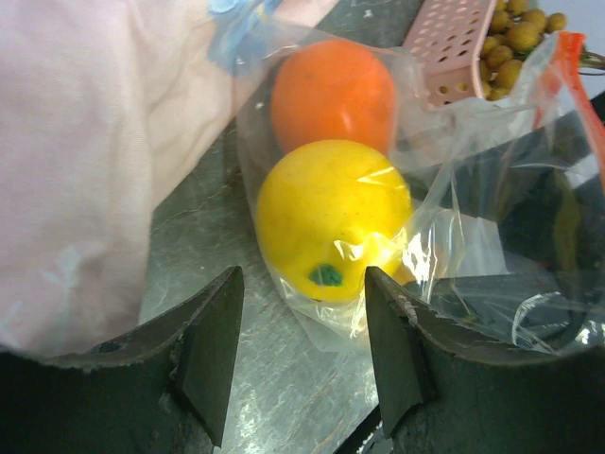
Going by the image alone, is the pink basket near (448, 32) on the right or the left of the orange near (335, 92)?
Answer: right
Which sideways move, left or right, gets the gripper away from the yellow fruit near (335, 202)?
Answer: left
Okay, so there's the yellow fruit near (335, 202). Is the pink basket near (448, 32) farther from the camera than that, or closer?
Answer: farther
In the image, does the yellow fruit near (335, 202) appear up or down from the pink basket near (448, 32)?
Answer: down
